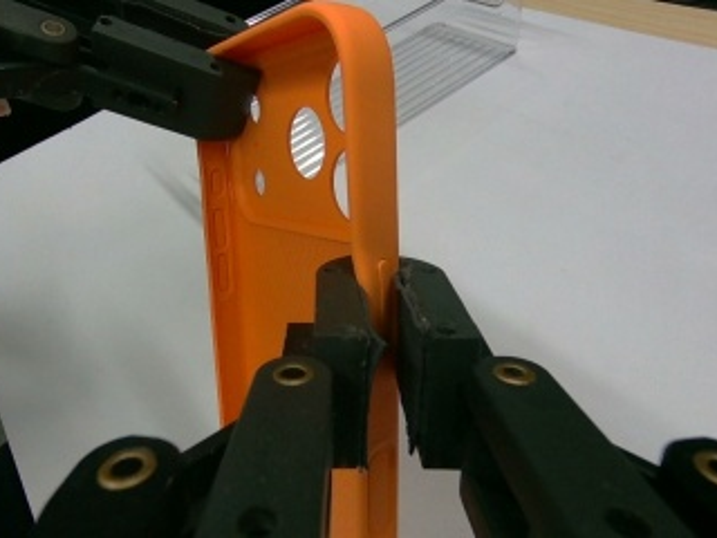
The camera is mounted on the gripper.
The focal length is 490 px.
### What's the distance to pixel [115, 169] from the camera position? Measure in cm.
37.4

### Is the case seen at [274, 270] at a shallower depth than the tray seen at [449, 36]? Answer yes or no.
Yes.

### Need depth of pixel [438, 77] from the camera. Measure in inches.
15.2

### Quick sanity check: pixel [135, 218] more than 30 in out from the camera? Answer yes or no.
No.

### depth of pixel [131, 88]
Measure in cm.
13.3

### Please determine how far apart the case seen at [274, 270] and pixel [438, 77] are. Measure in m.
0.313

